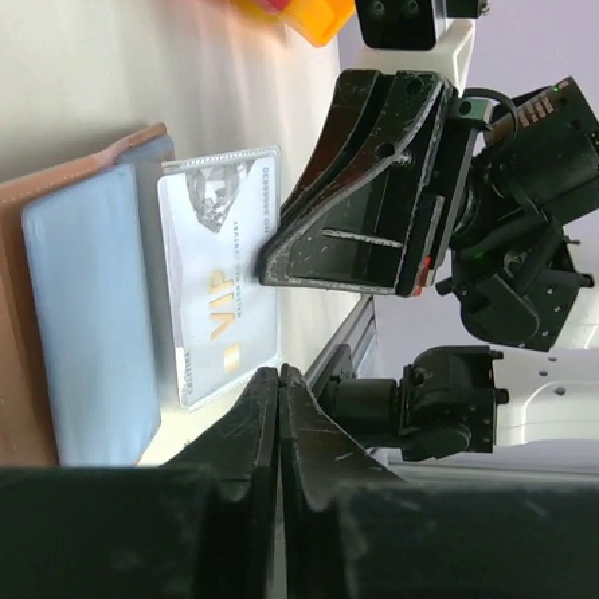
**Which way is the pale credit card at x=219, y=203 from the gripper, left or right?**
left

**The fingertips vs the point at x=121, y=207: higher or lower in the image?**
lower

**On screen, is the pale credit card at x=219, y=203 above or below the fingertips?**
above

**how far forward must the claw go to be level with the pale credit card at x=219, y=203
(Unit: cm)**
6.4 cm

